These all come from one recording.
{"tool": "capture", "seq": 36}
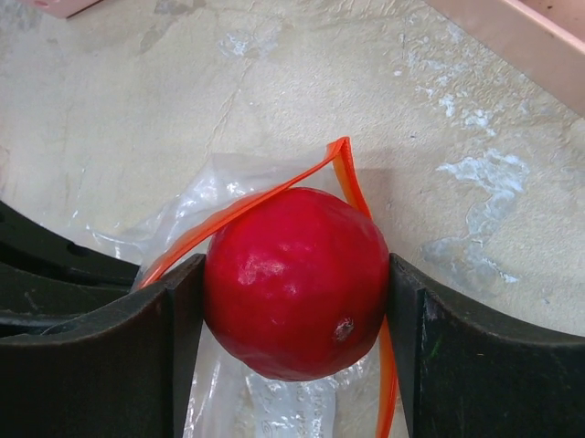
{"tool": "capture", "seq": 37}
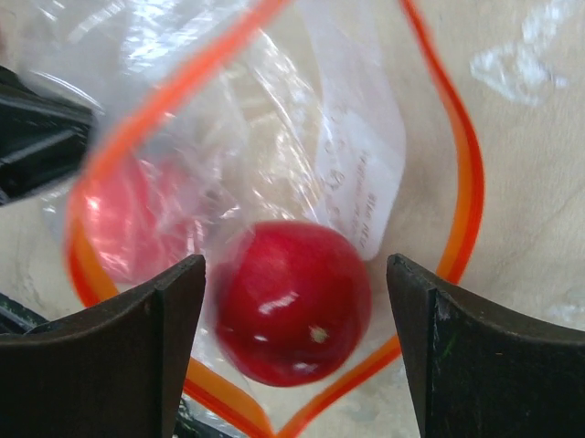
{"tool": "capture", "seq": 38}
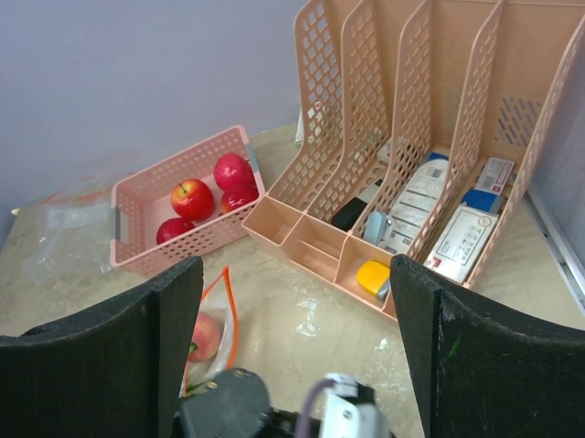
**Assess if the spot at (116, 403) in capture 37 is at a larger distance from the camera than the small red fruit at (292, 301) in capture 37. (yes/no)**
No

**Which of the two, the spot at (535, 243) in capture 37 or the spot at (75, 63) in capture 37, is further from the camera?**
The spot at (75, 63) in capture 37

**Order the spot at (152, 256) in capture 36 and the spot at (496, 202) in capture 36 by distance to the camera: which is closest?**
The spot at (496, 202) in capture 36

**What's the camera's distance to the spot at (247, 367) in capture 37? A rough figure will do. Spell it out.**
Fifteen centimetres

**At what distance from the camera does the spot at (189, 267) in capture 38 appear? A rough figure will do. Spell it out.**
Thirteen centimetres

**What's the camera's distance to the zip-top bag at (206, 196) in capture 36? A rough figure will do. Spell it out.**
Twenty-two centimetres

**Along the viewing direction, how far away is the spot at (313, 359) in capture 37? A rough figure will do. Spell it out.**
Fourteen centimetres

